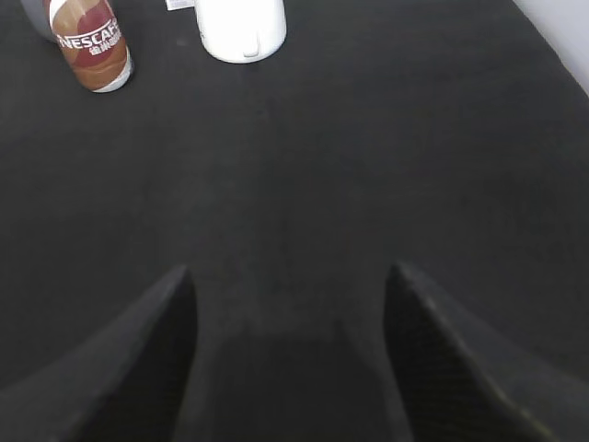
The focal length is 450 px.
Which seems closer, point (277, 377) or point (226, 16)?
point (277, 377)

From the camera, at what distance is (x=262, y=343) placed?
0.252 metres

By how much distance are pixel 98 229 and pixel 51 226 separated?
0.035m

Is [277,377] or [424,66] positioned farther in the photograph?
[424,66]

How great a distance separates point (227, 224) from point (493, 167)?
184 millimetres

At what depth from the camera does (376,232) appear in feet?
0.943

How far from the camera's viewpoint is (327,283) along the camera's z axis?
27.0 cm

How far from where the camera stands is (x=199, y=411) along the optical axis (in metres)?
0.235

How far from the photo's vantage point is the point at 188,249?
0.968 ft

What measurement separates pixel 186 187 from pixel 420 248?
0.168 metres

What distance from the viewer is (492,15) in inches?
16.22

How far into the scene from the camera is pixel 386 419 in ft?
0.729

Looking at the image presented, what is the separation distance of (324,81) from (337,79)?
11 mm

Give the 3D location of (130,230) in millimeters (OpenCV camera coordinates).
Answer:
(-113, 18, 309)

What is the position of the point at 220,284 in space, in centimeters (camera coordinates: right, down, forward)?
(-4.7, 4.9, 27.7)

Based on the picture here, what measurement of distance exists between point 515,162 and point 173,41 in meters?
0.324

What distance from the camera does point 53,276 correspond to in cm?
29.3

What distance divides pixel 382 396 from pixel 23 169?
310 mm

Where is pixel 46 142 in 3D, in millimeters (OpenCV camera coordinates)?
(-203, -50, 370)

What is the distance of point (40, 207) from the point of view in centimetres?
33.0
